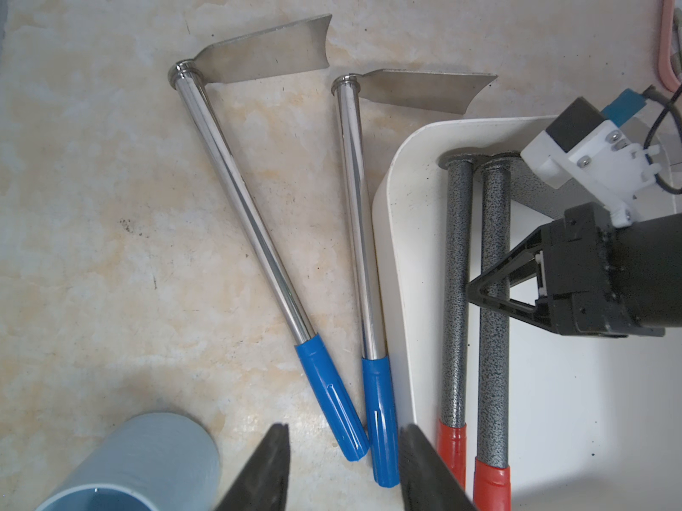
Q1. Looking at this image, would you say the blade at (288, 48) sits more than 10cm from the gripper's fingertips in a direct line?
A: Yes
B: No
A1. A

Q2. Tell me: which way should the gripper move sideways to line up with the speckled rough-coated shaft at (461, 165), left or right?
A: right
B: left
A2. A

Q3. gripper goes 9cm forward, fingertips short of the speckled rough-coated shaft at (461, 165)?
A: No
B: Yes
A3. B

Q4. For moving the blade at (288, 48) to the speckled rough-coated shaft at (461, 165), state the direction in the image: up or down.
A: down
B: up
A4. A

